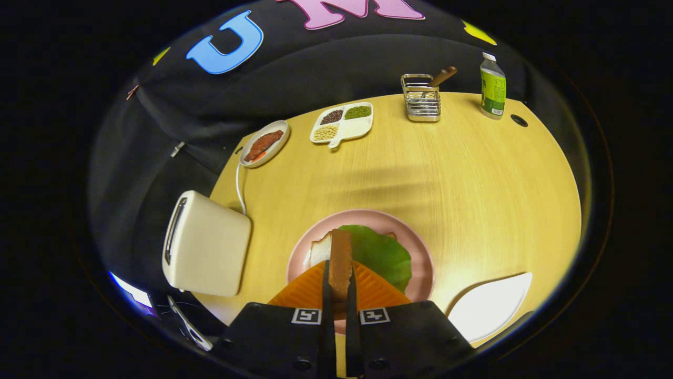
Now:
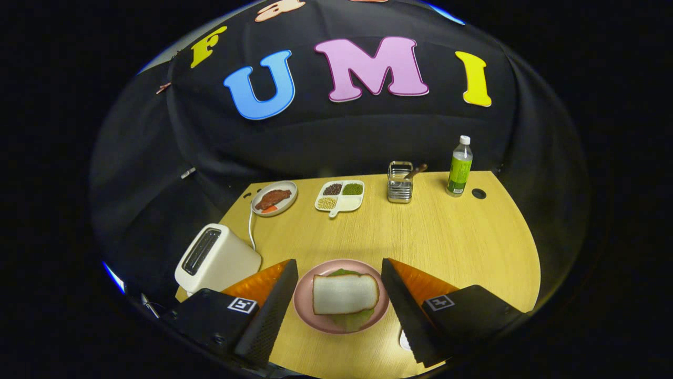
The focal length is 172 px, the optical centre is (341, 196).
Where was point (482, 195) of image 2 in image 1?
[523, 123]
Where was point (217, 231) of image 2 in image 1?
[185, 200]
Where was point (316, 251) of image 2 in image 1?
[316, 199]
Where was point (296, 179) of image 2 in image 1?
[289, 117]
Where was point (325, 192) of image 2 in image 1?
[322, 122]
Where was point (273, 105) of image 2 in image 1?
[242, 52]
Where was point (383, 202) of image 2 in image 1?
[402, 123]
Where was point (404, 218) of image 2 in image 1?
[436, 140]
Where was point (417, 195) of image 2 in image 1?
[446, 113]
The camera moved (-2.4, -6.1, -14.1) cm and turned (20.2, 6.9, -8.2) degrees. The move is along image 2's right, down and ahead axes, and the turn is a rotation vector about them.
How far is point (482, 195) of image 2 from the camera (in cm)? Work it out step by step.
Same point in image 1: (523, 123)
Lens distortion: too large to triangulate
Depth by eye ≈ 43.9 cm
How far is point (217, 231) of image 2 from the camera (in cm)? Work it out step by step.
Same point in image 1: (185, 200)
Lens distortion: too large to triangulate
Depth by eye ≈ 31.5 cm
